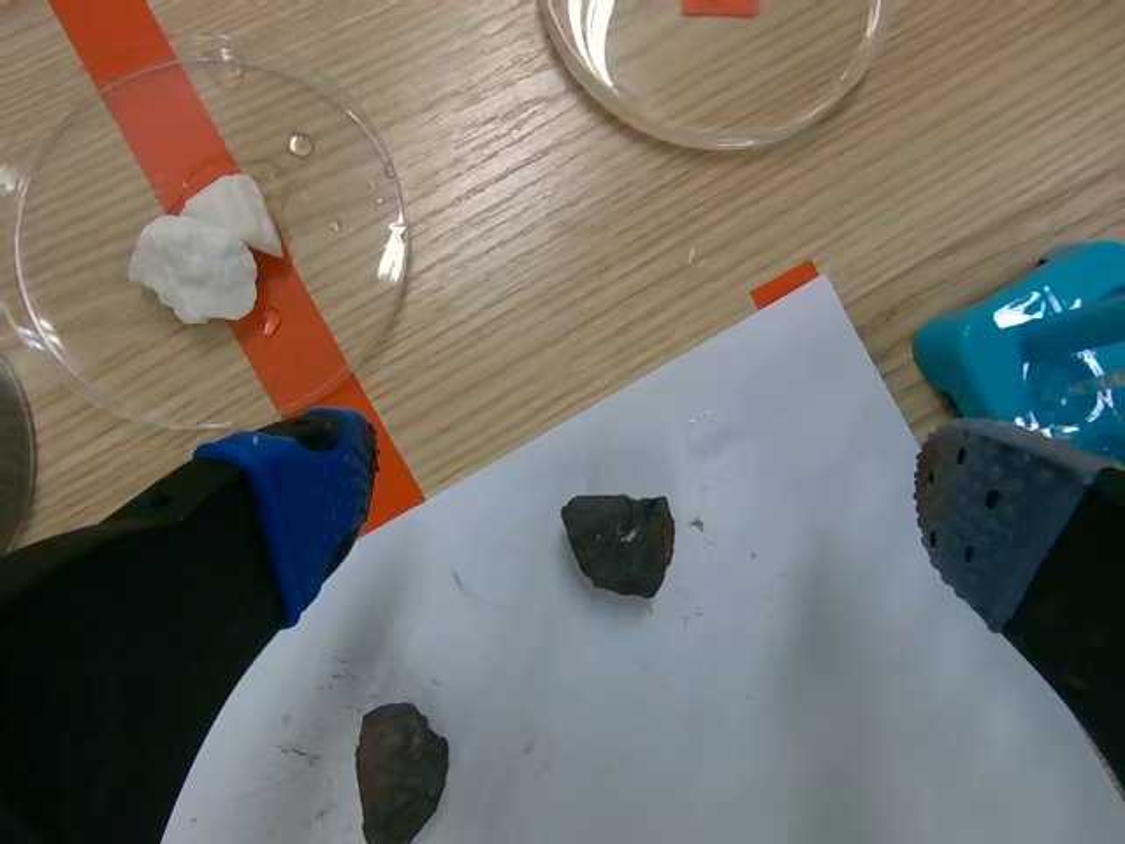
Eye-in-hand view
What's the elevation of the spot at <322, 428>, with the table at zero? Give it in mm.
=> 66 millimetres.
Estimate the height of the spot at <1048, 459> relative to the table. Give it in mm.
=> 93 millimetres.
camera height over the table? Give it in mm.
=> 168 millimetres.
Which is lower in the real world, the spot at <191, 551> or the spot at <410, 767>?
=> The spot at <410, 767>.
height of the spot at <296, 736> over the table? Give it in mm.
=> 0 millimetres.
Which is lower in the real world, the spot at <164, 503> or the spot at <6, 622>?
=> The spot at <164, 503>.
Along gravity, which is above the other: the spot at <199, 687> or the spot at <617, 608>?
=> The spot at <199, 687>.
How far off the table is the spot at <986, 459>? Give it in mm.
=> 82 millimetres.
